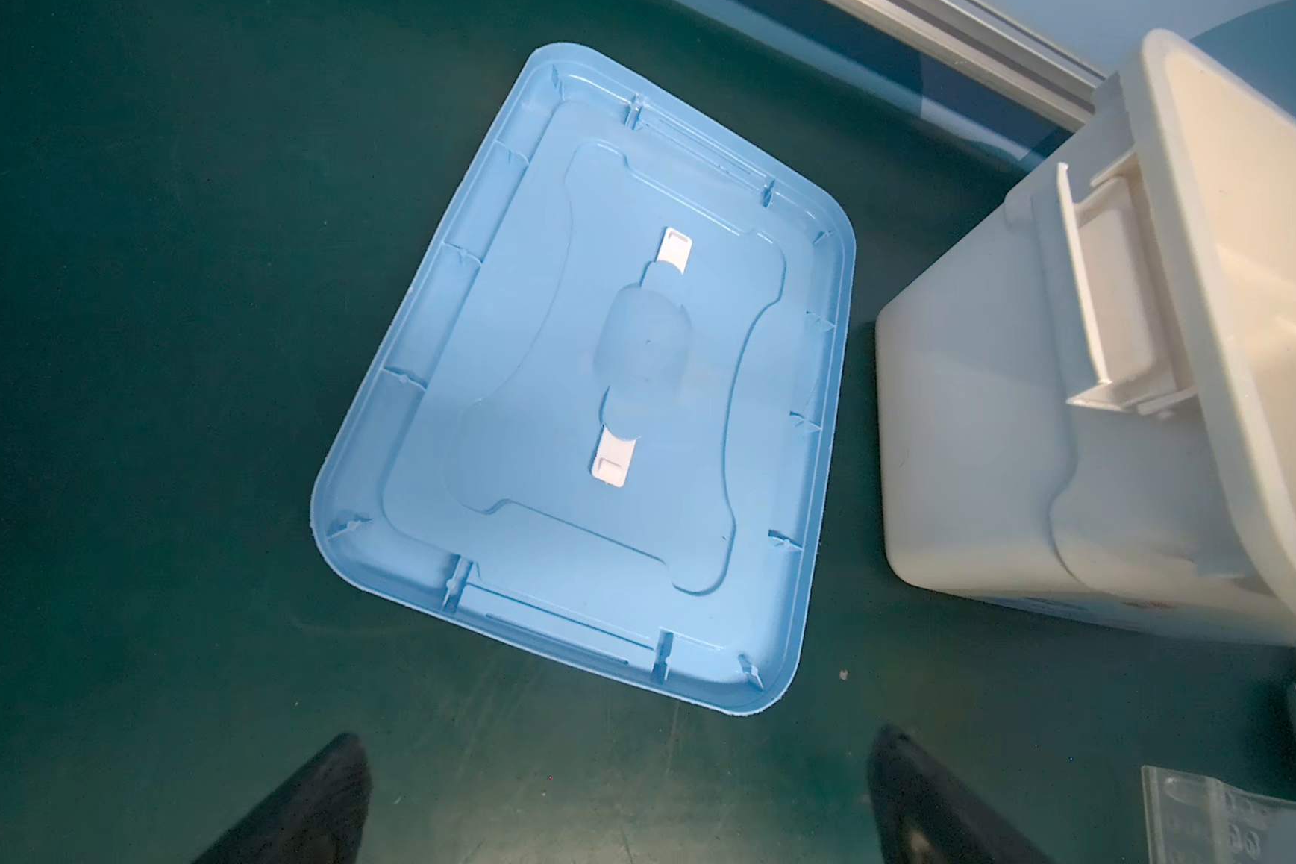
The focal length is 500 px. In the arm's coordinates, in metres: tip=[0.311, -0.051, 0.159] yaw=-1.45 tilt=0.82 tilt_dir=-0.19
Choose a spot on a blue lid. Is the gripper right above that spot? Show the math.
Blue lid: at (591, 371)
Spot straight below the gripper: (509, 680)
Offset right in the picture ≈ 0.034 m
Offset up in the picture ≈ 0.143 m
Picture right, in the arm's axes = (cos(yaw), sin(yaw)) = (cos(-1.45), sin(-1.45)) = (0.121, -0.993)
Picture up, in the arm's axes = (-sin(yaw), cos(yaw)) = (0.993, 0.121)
Move = offset right * picture right + offset up * picture up = 0.034 * (0.121, -0.993) + 0.143 * (0.993, 0.121) = (0.146, -0.016) m
Goal = tip + move = (0.311, -0.051) + (0.146, -0.016) = (0.457, -0.067) m
Distance to move = sqrt(0.146^2 + (-0.016)^2) = 0.147 m
Lined up (within 0.02 m)? 0.147 >= 0.02, so no
